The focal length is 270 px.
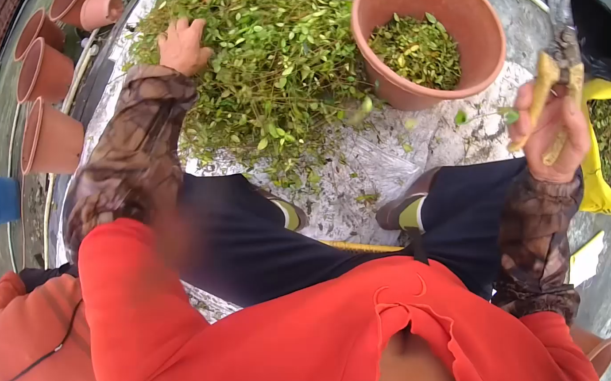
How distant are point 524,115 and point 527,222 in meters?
0.14

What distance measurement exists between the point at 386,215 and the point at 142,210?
0.48 m

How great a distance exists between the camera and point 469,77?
1.524ft

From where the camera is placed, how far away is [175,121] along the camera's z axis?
0.34m

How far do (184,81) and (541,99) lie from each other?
384 millimetres

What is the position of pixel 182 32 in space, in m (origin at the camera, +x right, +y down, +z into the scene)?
(-0.196, -0.233, 0.334)

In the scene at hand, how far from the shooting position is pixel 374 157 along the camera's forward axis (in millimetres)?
639

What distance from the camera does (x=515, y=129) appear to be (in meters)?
0.18

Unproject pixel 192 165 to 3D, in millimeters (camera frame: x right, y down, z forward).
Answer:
(-322, -66, 729)

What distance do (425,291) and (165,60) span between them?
1.522 feet

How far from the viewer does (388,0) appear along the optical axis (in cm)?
46.2

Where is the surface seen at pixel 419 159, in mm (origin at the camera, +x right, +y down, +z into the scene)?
(279, -73, 623)

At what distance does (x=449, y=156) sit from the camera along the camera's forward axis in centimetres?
61.4

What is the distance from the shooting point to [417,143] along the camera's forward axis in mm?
620

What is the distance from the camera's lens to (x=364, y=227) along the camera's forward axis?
0.67m

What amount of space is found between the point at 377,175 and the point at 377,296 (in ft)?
1.37

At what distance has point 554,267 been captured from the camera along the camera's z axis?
22.2cm
